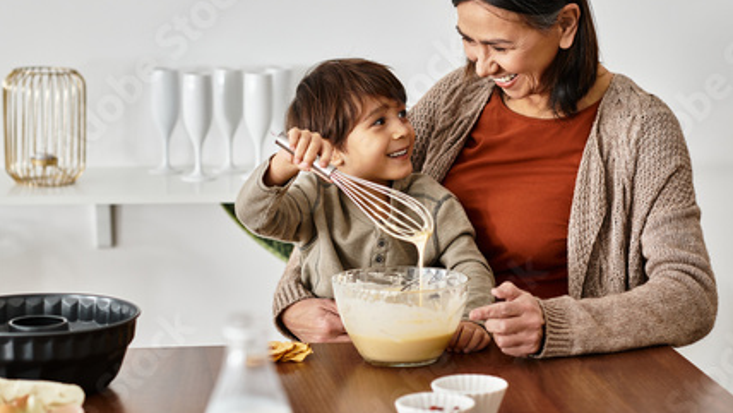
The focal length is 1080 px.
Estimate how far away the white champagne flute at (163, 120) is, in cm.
285.5
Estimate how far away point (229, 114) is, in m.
2.861
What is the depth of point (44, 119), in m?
2.904
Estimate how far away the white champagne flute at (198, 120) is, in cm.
284.1
